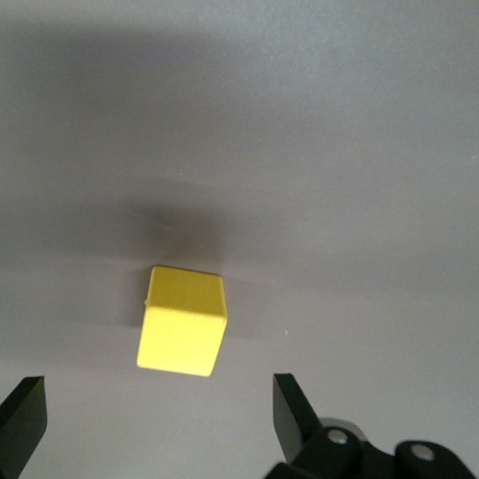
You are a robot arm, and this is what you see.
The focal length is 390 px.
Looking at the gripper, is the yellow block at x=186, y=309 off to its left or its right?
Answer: right
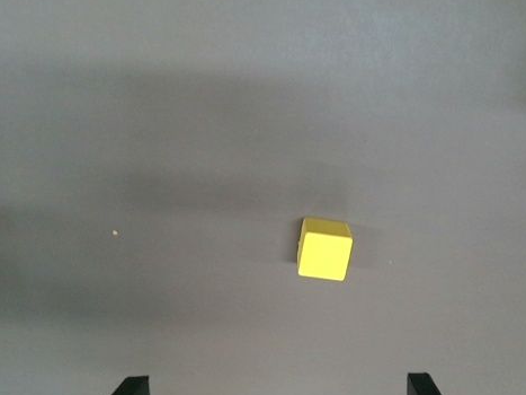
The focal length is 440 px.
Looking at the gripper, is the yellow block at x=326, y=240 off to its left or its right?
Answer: right
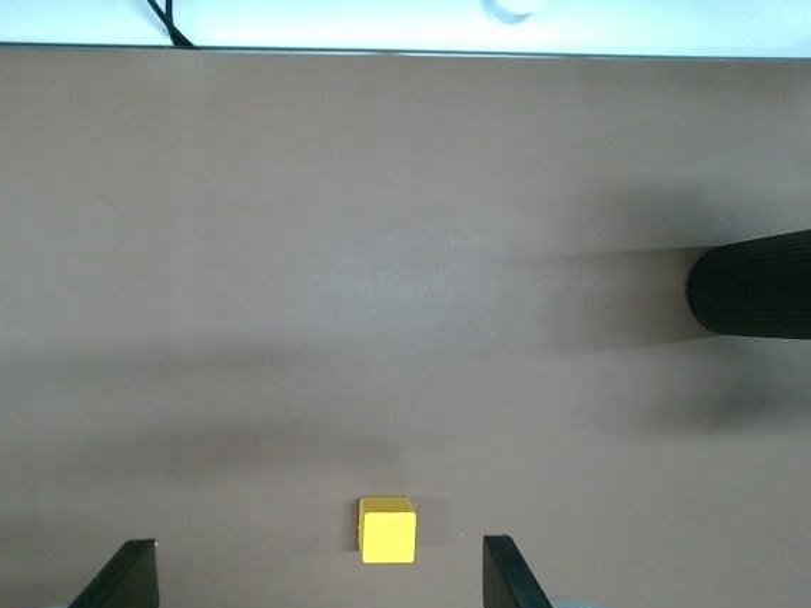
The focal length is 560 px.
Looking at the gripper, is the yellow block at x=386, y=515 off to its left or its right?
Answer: right
